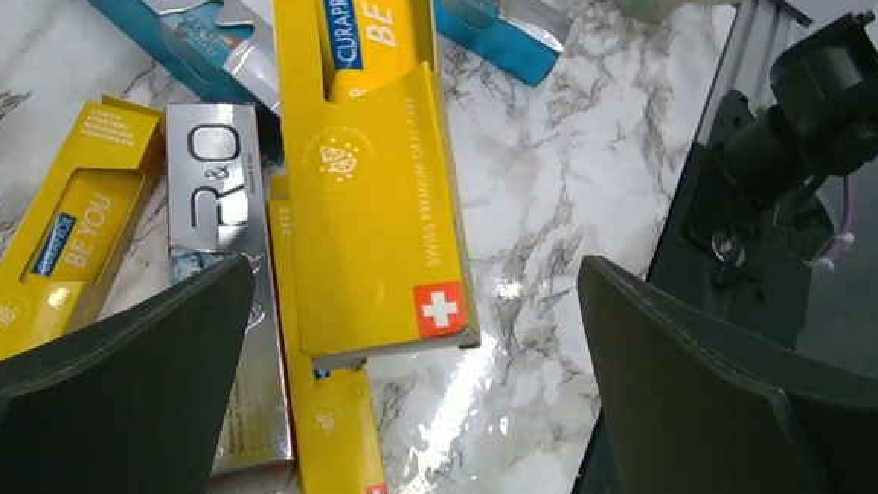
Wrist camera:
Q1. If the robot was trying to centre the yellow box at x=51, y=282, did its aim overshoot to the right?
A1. Yes.

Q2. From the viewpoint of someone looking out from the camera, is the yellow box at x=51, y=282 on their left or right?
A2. Left.

